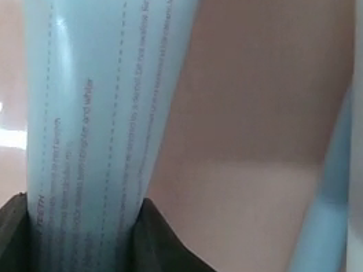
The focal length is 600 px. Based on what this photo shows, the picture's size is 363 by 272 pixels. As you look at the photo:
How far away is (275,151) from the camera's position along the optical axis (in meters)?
0.171

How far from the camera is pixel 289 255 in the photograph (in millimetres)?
183

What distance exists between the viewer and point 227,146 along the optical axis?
0.562 ft

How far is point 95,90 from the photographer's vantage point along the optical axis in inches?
4.21

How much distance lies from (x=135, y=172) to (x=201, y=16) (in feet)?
0.191

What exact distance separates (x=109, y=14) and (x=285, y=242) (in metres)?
0.105

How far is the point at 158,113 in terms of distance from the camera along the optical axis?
0.113 meters

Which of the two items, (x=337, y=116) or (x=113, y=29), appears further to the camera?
(x=337, y=116)

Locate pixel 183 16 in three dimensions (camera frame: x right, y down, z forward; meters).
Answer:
(0.000, -0.021, 0.106)

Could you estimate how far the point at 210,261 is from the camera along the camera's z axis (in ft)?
0.610

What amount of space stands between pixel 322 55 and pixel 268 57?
0.53 inches

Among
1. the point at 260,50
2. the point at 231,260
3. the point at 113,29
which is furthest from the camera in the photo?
the point at 231,260

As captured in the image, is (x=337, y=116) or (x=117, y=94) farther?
(x=337, y=116)

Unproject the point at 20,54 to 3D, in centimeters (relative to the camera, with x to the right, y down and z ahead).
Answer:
(-4.6, -2.3, 16.4)

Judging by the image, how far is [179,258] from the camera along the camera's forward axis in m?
0.101

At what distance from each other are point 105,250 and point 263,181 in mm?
66

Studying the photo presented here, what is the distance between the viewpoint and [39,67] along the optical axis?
10.8 cm

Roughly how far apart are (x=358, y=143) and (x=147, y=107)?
6.6 cm

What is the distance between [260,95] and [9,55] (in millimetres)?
71

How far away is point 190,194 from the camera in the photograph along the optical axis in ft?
0.583

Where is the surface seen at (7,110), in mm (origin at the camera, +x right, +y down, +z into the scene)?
(-51, -7, 171)

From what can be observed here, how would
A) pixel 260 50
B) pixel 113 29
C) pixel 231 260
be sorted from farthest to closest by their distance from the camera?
pixel 231 260
pixel 260 50
pixel 113 29
